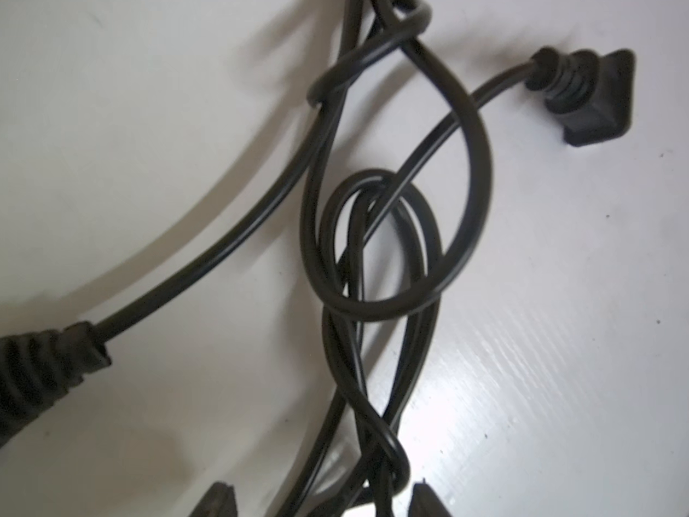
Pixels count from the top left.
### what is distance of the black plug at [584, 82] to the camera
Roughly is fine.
The black plug at [584, 82] has a depth from the camera of 5 in.

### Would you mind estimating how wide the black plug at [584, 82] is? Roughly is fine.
The breadth of the black plug at [584, 82] is about 1 in.

